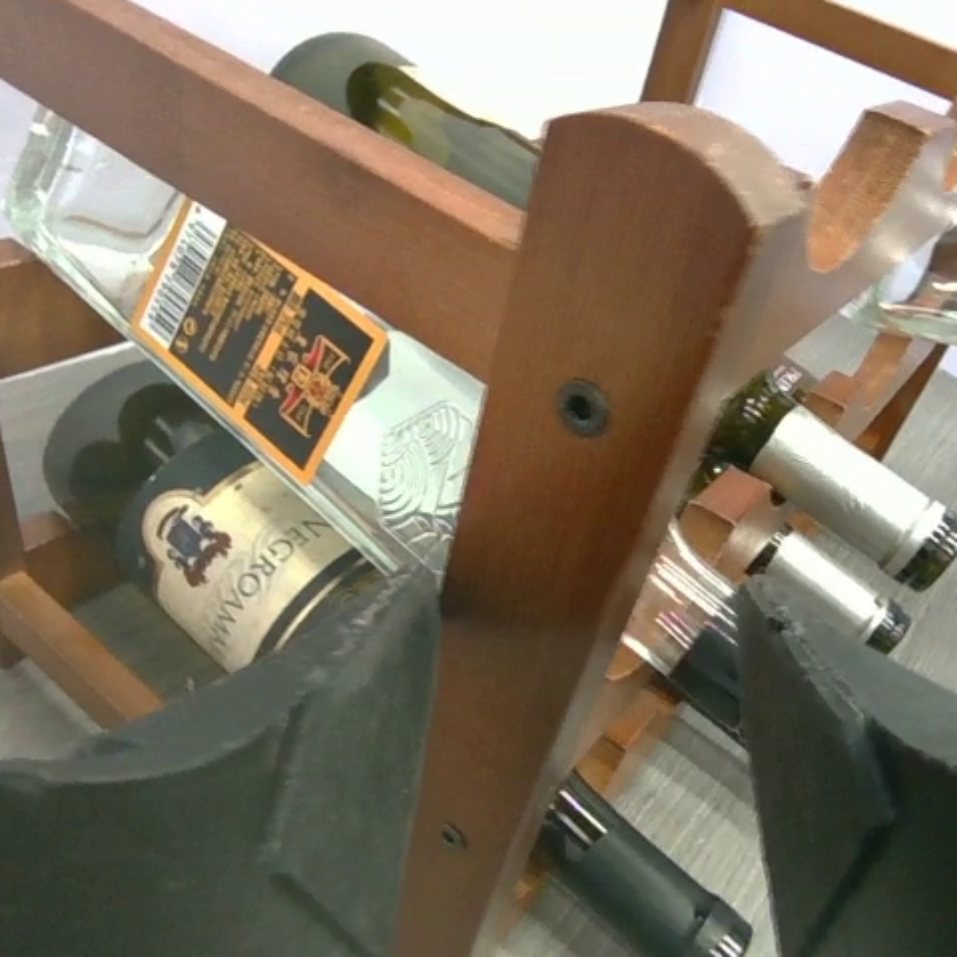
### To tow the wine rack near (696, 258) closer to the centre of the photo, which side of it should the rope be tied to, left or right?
left

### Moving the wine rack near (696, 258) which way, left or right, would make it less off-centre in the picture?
left

